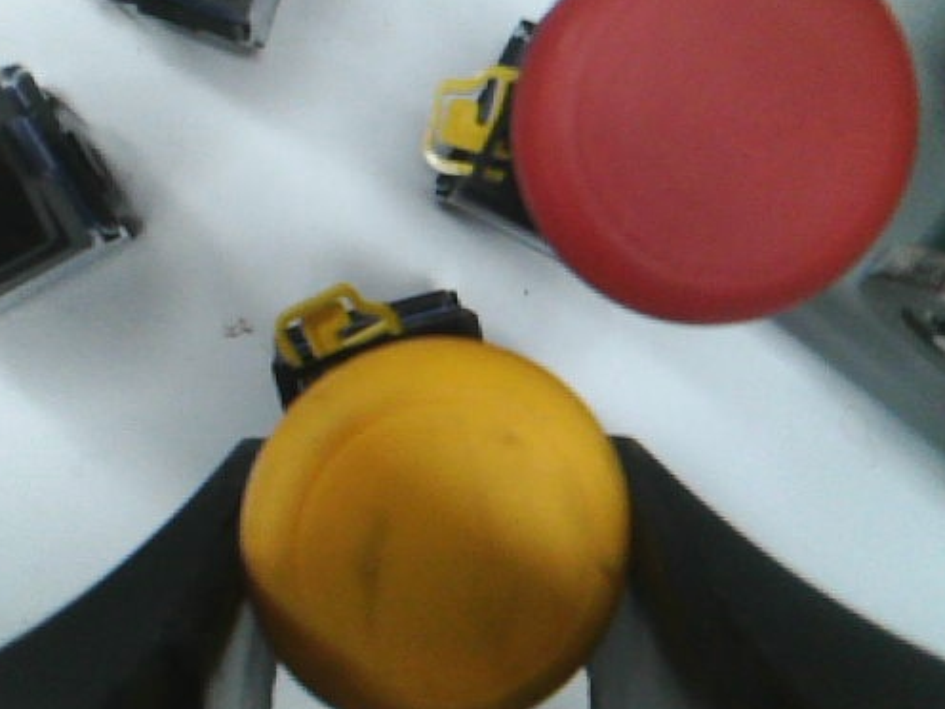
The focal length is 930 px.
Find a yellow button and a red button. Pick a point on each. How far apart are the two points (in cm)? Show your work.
Yellow button: at (437, 513), depth ~ 9.1 cm
Red button: at (717, 109), depth ~ 8.7 cm
Difference across the image ~ 4.6 cm
Depth difference = 9.1 - 8.7 = 0.4 cm
Straight-line distance = sqrt(difference across the image**2 + depth difference**2) = sqrt(4.6**2 + 0.4**2) = 4.6 cm
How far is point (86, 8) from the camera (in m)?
0.155
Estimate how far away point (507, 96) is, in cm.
12.4
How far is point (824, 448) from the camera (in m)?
0.169
